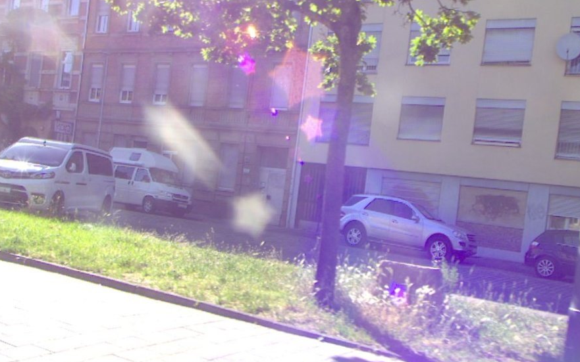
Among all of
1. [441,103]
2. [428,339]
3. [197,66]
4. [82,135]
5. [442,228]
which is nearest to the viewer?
[428,339]

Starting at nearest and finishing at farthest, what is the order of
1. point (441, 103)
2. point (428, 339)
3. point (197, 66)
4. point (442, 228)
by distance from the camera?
point (428, 339) → point (442, 228) → point (441, 103) → point (197, 66)

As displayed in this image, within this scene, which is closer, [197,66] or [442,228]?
[442,228]

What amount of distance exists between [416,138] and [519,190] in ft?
14.1

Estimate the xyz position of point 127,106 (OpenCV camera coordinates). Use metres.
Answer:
(-8.01, -3.52, 32.93)

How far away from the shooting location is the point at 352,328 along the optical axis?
21.2 feet

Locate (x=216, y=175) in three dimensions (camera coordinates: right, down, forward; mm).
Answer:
(-3267, -200, 29614)

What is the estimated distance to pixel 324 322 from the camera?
6592mm

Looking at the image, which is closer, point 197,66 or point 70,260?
point 70,260

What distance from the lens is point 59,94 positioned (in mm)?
36005

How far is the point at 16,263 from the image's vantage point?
8.98 m

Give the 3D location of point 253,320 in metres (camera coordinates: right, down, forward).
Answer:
(-0.38, 1.39, 6.66)

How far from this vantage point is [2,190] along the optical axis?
15564 millimetres

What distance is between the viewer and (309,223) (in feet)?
88.5

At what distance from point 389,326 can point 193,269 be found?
3.61 m

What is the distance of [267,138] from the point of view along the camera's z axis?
28.1 m

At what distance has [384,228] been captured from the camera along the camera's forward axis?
67.3 feet

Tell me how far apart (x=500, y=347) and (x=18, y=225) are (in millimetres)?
8822

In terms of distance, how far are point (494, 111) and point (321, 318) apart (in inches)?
707

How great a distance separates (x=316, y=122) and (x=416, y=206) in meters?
7.67

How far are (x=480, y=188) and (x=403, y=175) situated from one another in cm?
305

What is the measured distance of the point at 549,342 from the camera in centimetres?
679

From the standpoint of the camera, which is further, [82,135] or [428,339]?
[82,135]
